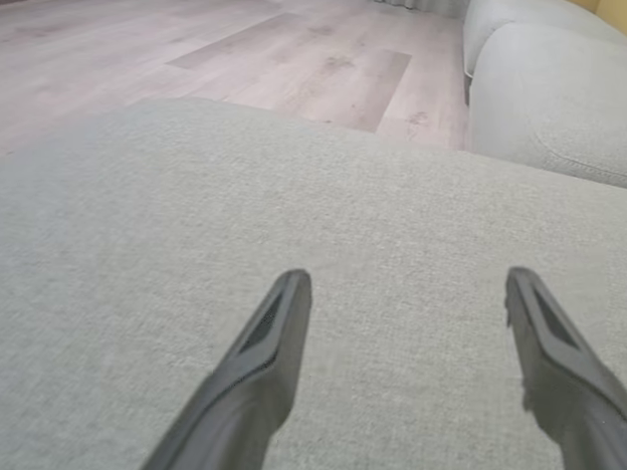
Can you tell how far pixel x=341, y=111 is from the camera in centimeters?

155.1

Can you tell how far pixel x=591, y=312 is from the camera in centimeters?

25.5

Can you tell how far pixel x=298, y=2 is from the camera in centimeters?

298.5

